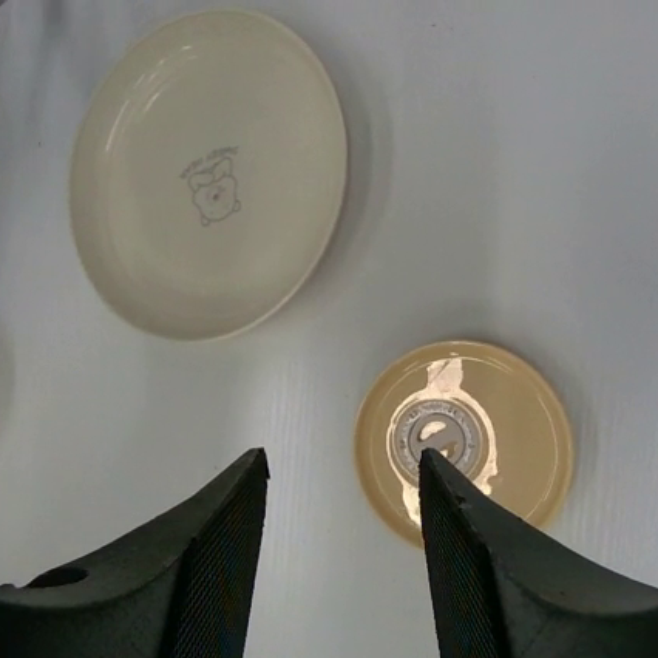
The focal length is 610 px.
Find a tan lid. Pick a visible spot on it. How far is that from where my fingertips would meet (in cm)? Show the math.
Where the fingertips would meet: pixel (338, 458), depth: about 14.9 cm
Tan lid: pixel (468, 400), depth: about 31.4 cm
Ahead = object depth - fingertip depth = 31.4 - 14.9 = 16.5 cm
Right of the fingertips: about 6.3 cm
Down from the fingertips: about -0.7 cm
Straight-line distance = sqrt(ahead^2 + right^2 + down^2) = sqrt(16.5^2 + 6.3^2 + (-0.7)^2) = 17.7 cm
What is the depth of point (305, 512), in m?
0.363
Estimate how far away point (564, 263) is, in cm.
30.6
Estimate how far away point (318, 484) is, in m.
0.359
